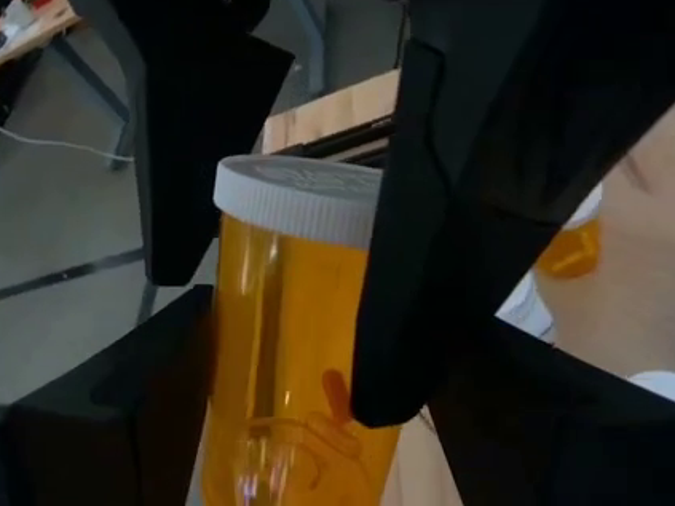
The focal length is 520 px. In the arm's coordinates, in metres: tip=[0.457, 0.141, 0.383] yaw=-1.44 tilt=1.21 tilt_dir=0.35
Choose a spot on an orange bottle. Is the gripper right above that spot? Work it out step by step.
Orange bottle: pixel (294, 348)
Going straight down, the gripper lands at: (321, 313)
Offset right in the picture: about 0.002 m
Offset up in the picture: about -0.019 m
Picture right, in the arm's axes = (cos(yaw), sin(yaw)) = (cos(-1.44), sin(-1.44)) = (0.130, -0.991)
Picture up, in the arm's axes = (-sin(yaw), cos(yaw)) = (0.991, 0.130)
Move = offset right * picture right + offset up * picture up = 0.002 * (0.130, -0.991) + (-0.019) * (0.991, 0.130) = (-0.019, -0.004) m
Goal = tip + move = (0.457, 0.141) + (-0.019, -0.004) = (0.438, 0.137) m
Length of the move = sqrt((-0.019)^2 + (-0.004)^2) = 0.019 m
Lined up (within 0.02 m)? 0.019 < 0.02, so yes
